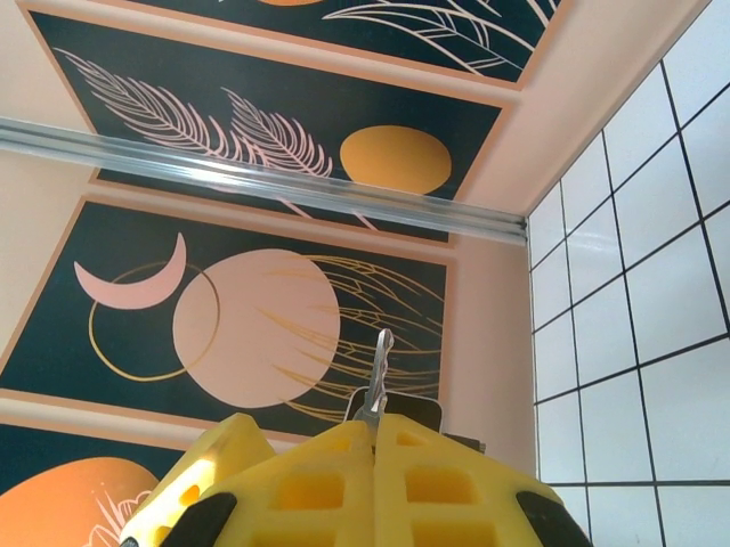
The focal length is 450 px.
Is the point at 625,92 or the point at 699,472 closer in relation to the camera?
the point at 699,472

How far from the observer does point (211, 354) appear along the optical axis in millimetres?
651

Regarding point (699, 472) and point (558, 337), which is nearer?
point (699, 472)

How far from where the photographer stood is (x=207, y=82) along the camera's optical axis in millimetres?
610

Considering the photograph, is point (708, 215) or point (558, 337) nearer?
point (708, 215)

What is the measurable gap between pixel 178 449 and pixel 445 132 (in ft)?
1.864

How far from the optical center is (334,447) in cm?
7.9

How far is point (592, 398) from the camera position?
0.475 metres

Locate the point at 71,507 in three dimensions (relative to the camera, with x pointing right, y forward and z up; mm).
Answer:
(-362, 550, -283)

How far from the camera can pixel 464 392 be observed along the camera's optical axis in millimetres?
673

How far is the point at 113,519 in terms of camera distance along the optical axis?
551mm

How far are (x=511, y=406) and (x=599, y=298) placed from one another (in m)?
0.232

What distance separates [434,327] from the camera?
0.715 m

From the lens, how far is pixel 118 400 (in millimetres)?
608

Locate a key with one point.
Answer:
[381,364]

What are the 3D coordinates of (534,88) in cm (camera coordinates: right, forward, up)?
(21.0, 55.4, 23.5)

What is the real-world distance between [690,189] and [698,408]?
0.184 m

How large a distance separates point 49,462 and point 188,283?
0.948 feet
